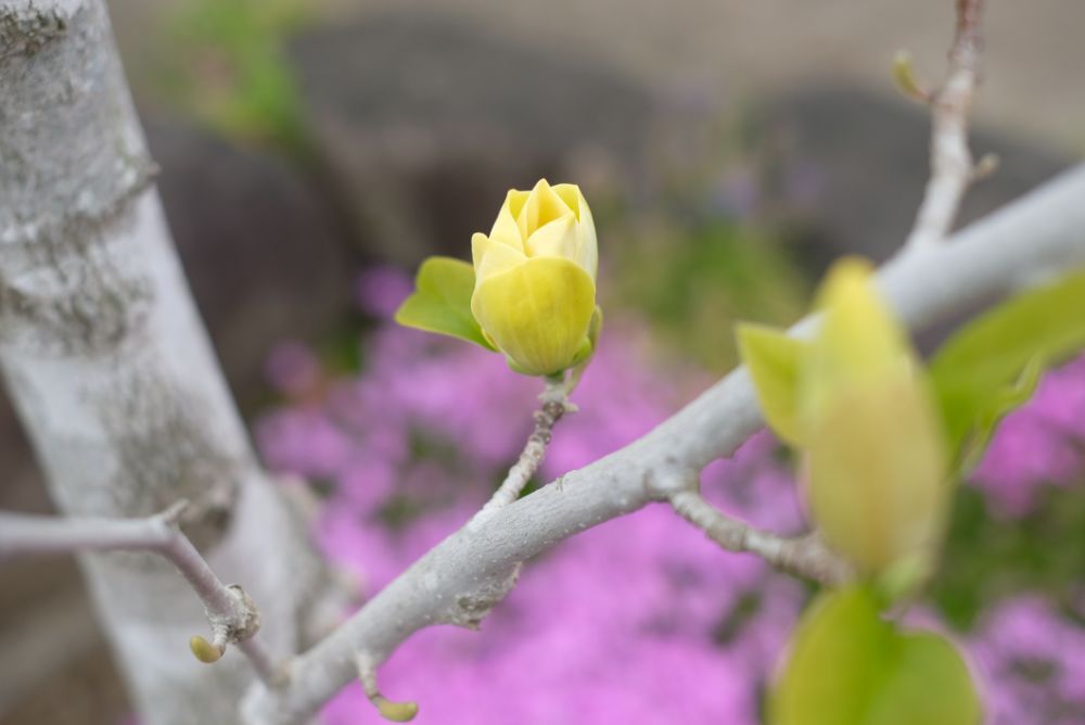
Planning a pinch grasp: is the yellow magnolia flower bud at 869,432 narrower than the 1 cm finger gap? Reply YES or NO.
NO
Determine the distance from the yellow magnolia flower bud at 869,432 to the green leaf at 775,376. (Unit: centimetres)
5 cm
To grasp the flower petal at 537,313, what opening width is needed, in centimetres?
3 cm
how long is the thing, the yellow magnolia flower bud at 869,432
(Unit: centimetres)
6 cm
distance the flower petal at 537,313 and the blurred stone at 455,126
(Unit: centimetres)
155 cm
